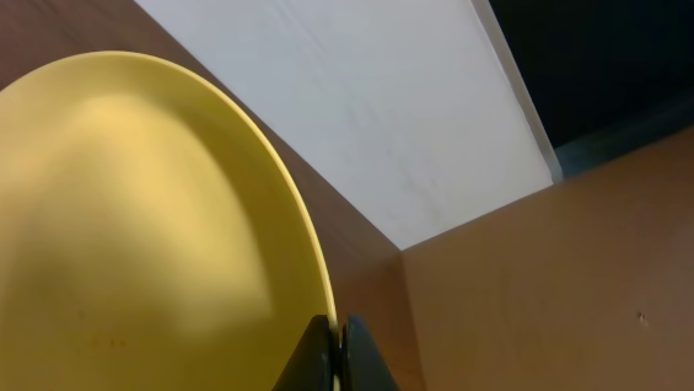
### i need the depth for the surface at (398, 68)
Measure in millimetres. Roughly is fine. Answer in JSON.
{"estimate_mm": 626}

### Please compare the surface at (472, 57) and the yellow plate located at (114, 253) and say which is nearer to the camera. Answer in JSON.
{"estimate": "yellow plate located at (114, 253)"}

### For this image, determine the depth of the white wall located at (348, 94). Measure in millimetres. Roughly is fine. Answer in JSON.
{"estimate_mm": 650}

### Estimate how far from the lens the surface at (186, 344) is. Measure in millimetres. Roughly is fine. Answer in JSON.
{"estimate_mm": 123}

